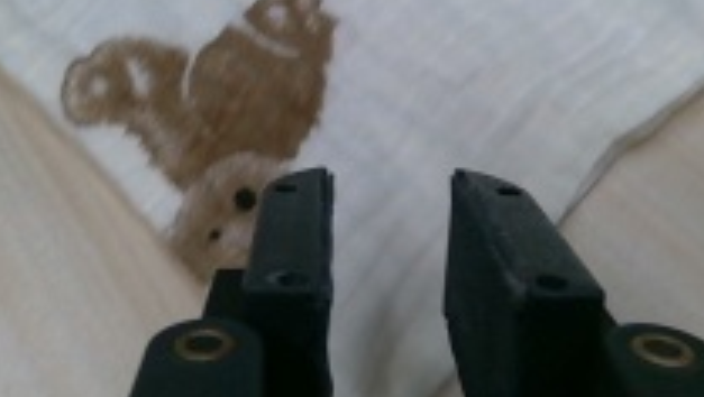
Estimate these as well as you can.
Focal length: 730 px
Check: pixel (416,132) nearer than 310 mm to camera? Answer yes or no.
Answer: yes
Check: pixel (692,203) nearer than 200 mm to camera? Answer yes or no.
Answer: yes
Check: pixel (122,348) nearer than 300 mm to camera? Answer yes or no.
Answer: yes
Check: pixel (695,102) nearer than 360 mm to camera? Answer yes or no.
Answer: yes
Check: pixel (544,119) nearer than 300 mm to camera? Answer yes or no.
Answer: yes
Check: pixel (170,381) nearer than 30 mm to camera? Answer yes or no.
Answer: no
